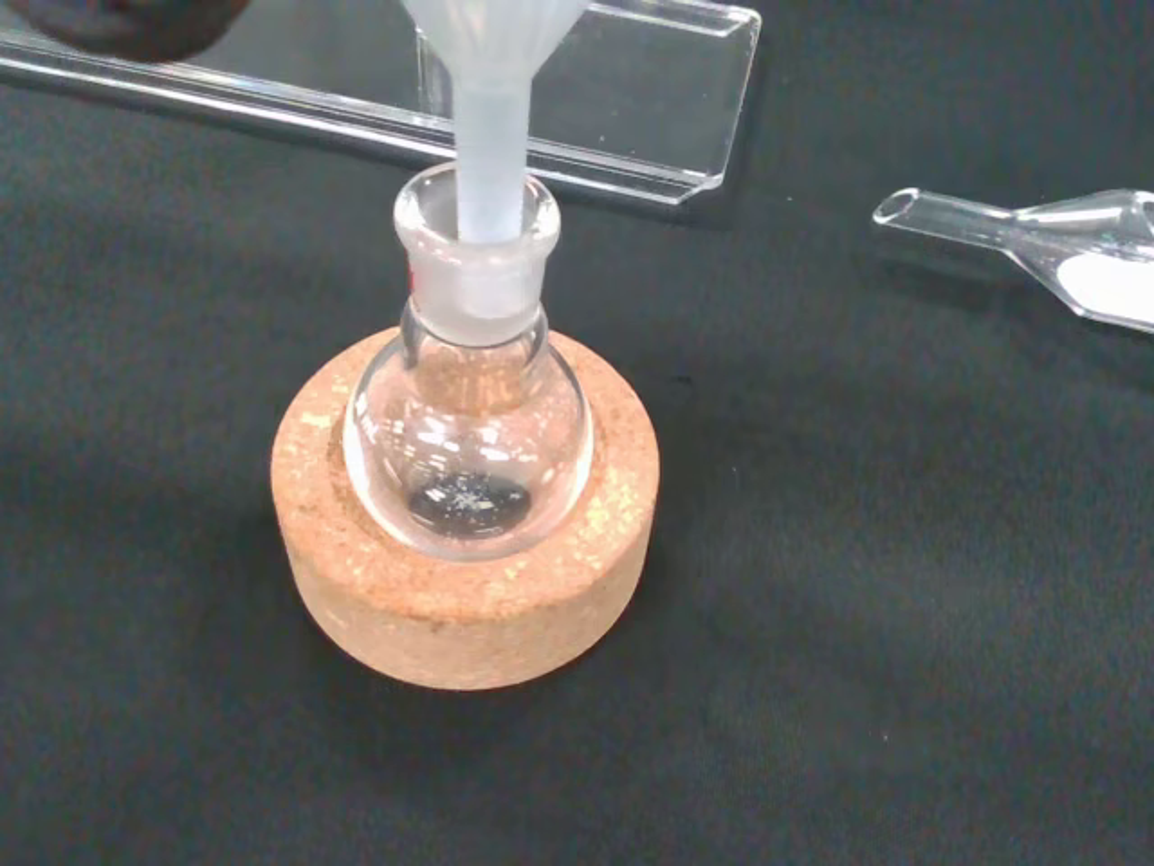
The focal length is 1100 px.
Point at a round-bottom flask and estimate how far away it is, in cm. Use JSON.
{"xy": [466, 419], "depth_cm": 20.2}
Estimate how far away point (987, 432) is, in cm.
27.6
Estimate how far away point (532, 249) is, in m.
0.178
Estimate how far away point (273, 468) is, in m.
0.216
